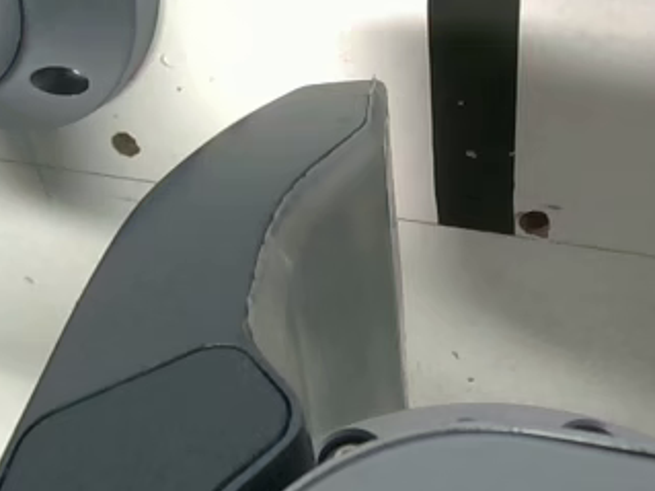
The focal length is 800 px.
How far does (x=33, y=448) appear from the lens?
0.237 ft

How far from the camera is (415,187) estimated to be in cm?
20.3

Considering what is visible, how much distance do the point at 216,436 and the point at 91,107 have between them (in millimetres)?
158

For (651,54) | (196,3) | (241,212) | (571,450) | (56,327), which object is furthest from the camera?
(56,327)

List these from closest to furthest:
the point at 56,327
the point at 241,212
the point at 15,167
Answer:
the point at 241,212, the point at 15,167, the point at 56,327

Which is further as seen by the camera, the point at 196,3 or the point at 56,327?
the point at 56,327

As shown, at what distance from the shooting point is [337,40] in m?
0.181

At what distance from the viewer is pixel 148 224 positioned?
93 mm

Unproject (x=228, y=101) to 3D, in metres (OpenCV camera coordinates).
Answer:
(-0.025, -0.037, 0.205)

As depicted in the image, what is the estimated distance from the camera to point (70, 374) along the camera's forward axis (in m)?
0.078

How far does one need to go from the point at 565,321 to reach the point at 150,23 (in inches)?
5.25

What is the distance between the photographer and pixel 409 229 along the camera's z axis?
0.214m

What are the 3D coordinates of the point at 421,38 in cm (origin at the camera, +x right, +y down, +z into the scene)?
(2.1, -4.6, 17.4)

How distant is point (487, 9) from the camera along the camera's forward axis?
0.537 feet

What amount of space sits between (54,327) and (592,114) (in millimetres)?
215

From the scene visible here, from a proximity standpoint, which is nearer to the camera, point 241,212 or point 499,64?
point 241,212

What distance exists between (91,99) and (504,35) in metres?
0.106

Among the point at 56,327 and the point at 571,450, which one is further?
the point at 56,327

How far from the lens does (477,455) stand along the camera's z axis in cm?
6.1

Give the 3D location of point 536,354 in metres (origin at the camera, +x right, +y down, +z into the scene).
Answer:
(0.060, 0.031, 0.229)

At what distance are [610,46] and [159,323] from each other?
120 mm

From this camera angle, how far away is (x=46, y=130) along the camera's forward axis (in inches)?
9.25

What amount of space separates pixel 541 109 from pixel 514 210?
3.1cm
